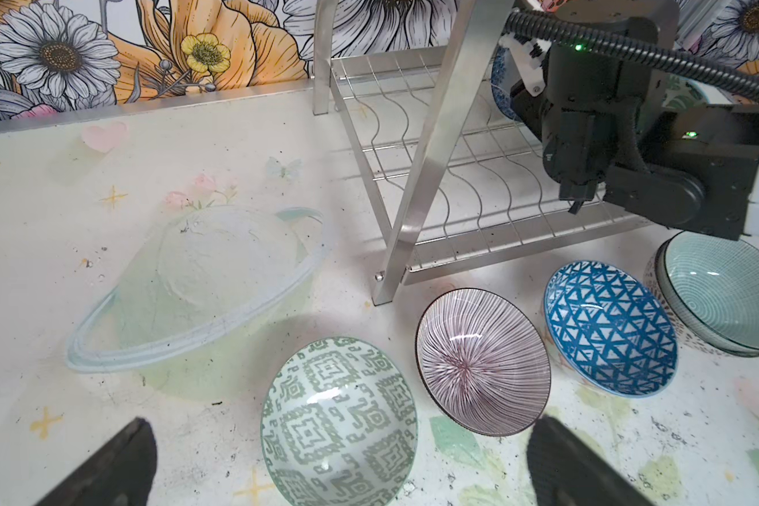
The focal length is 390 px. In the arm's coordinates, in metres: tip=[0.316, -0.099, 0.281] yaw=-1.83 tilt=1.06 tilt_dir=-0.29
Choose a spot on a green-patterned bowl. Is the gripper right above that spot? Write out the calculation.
Green-patterned bowl: at (337, 428)
Where the gripper would land: (323, 484)
Gap right in the picture ≈ 0.011 m
Gap up in the picture ≈ 0.039 m
Picture right, in the arm's axes = (cos(yaw), sin(yaw)) = (cos(-1.83), sin(-1.83)) = (-0.256, -0.967)
Picture up, in the arm's axes = (-sin(yaw), cos(yaw)) = (0.967, -0.256)
Move = gap right · picture right + gap up · picture up = 0.011 · (-0.256, -0.967) + 0.039 · (0.967, -0.256) = (0.035, -0.021) m
New position = tip + move = (0.316, -0.099) + (0.035, -0.021) = (0.351, -0.120) m
Length of the move = √(0.035² + (-0.021)²) = 0.041 m
Lined up (within 0.02 m)? 0.041 ≥ 0.02, so no
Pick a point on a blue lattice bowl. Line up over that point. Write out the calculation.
Blue lattice bowl: at (612, 332)
Where the gripper would land: (323, 484)
Gap right in the picture ≈ 0.282 m
Gap up in the picture ≈ 0.115 m
Picture right, in the arm's axes = (cos(yaw), sin(yaw)) = (cos(-1.83), sin(-1.83)) = (-0.256, -0.967)
Picture up, in the arm's axes = (-sin(yaw), cos(yaw)) = (0.967, -0.256)
Move = gap right · picture right + gap up · picture up = 0.282 · (-0.256, -0.967) + 0.115 · (0.967, -0.256) = (0.039, -0.302) m
New position = tip + move = (0.316, -0.099) + (0.039, -0.302) = (0.355, -0.401) m
Length of the move = √(0.039² + (-0.302)²) = 0.305 m
Lined up already (within 0.02 m)? 0.305 ≥ 0.02, so no
